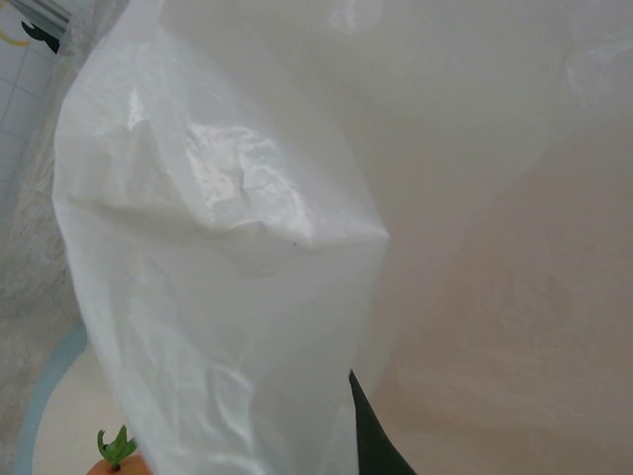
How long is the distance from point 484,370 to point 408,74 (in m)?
0.186

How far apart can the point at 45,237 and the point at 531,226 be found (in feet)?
1.847

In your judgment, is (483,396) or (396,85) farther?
(396,85)

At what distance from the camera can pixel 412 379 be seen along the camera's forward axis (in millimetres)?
201

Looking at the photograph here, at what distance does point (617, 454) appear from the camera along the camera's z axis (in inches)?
5.98

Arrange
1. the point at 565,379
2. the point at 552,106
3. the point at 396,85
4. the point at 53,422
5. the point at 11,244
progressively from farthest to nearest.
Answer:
the point at 11,244 > the point at 53,422 > the point at 396,85 > the point at 552,106 > the point at 565,379

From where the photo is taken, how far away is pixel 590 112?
0.625ft

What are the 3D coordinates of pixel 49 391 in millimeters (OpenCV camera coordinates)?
(-280, 159, 397)

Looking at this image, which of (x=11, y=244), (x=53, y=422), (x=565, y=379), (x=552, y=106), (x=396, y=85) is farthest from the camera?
(x=11, y=244)

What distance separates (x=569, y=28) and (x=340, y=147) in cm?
14.4

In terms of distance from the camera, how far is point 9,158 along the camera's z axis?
68.9 cm

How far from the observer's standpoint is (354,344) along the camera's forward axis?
223mm

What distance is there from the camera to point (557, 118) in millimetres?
198

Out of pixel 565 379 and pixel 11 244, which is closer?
pixel 565 379

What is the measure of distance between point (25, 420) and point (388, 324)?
16.87 inches

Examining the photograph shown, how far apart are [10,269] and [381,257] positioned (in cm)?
57.3

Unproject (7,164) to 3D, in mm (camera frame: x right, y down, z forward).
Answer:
(-562, -132, 688)

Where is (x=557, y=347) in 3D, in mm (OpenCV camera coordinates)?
(107, 49, 173)

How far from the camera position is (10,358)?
0.471 meters

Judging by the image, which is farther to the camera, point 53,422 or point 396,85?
point 53,422

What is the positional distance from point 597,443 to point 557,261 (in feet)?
0.253

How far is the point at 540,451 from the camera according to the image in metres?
0.165

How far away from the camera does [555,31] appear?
211mm
